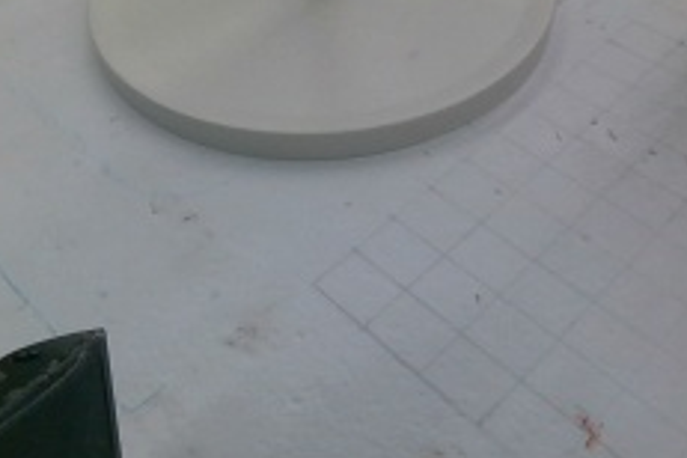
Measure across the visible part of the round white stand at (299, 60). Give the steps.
Physical span ≈ 18.2 cm
Edge pixels: (102, 60), (536, 60)
Span in the image = 536 - 102 = 434 px
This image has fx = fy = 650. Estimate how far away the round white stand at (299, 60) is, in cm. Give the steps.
Depth = focal length · physical span / span in the image = 650 · 18.2 / 434 = 27.3 cm
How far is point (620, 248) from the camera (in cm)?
22.4
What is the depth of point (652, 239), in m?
0.226
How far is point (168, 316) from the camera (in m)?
0.216
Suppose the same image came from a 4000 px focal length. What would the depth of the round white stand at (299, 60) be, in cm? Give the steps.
Depth = focal length · physical span / span in the image = 4000 · 18.2 / 434 = 167.7 cm
